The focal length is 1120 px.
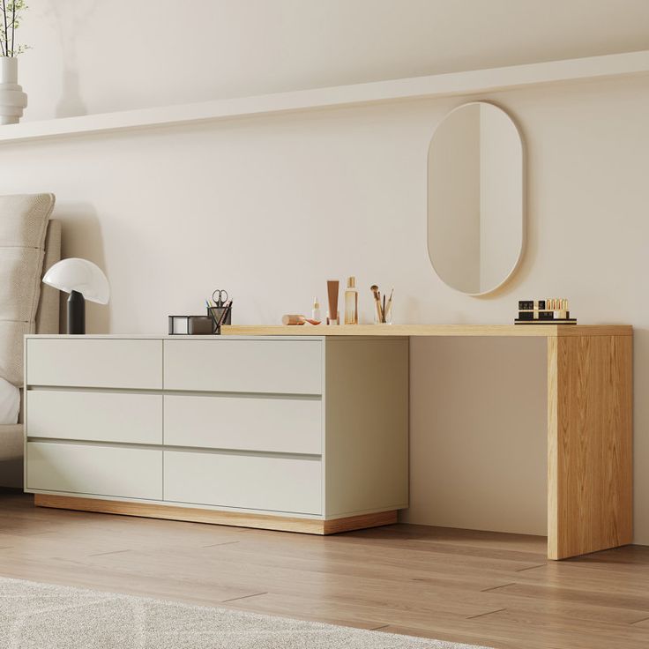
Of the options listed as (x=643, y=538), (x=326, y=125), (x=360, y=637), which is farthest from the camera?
(x=326, y=125)

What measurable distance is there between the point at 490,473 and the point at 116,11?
2.71 meters

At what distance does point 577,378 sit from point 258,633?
1502mm

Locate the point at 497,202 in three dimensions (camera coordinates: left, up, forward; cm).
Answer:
(-63, 45, 408)

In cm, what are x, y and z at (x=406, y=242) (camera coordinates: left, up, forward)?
(-32, 31, 429)

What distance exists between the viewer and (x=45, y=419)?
4.56 metres

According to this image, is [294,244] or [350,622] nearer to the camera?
[350,622]

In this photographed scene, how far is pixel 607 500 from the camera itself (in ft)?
12.1

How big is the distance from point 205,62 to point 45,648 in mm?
3079

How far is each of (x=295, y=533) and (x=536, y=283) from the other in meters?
1.24

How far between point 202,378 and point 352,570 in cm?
116

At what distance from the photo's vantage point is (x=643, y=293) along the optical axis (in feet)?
12.5

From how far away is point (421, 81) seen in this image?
4172 mm

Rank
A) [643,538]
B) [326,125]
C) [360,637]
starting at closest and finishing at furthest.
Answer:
[360,637]
[643,538]
[326,125]

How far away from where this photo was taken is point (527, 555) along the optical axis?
362 cm

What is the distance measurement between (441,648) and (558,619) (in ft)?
1.52

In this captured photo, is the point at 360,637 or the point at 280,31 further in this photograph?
the point at 280,31

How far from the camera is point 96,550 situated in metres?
3.60

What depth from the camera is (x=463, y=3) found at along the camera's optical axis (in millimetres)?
4199

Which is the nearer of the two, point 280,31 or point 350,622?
point 350,622

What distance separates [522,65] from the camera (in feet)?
13.1

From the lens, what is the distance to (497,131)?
408cm

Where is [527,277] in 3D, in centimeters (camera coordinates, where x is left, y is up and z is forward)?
(-73, 17, 403)
